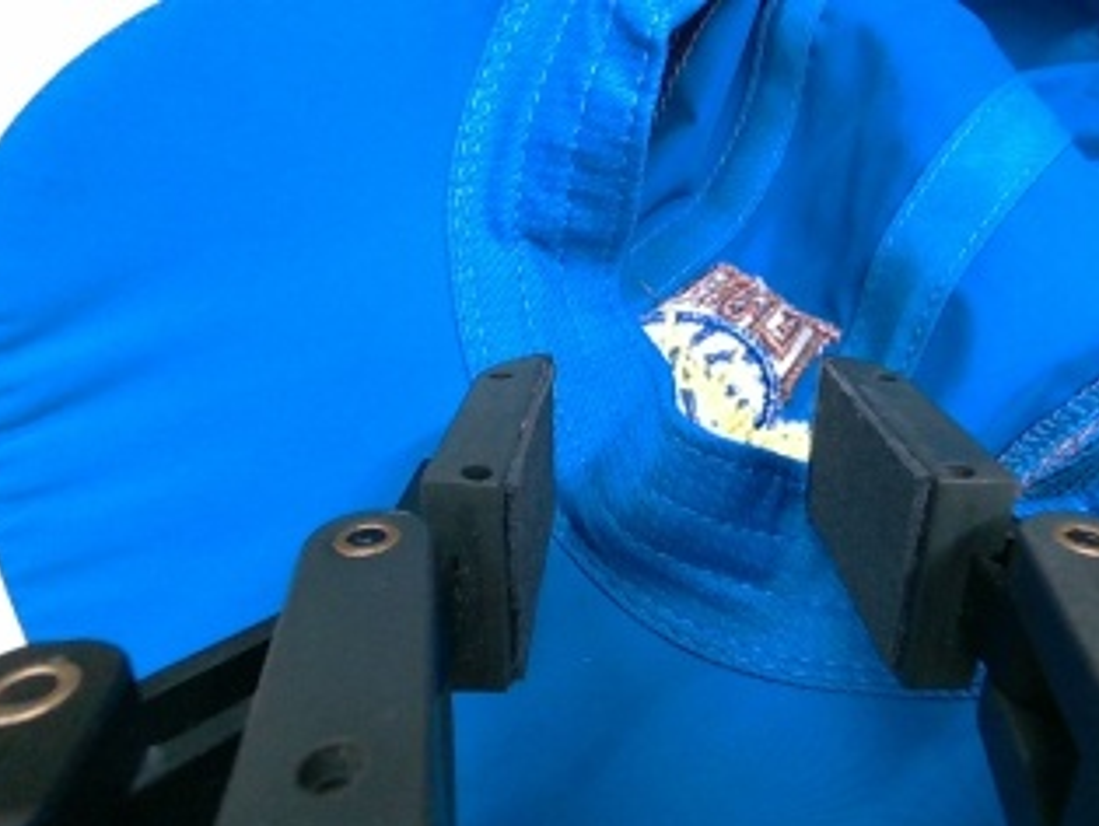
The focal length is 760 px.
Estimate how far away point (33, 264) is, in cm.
10.0
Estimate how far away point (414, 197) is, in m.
0.120
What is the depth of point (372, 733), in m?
0.052
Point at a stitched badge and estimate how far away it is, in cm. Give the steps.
Pixel: (743, 358)
Opposite edges: (644, 327), (798, 373)
Apparent size = sqrt((798 - 644)^2 + (373 - 327)^2) = 161 px
Actual size: about 2.7 cm
Distance = focal length * actual size / apparent size = 760 * 2.7 / 161 = 12.7 cm
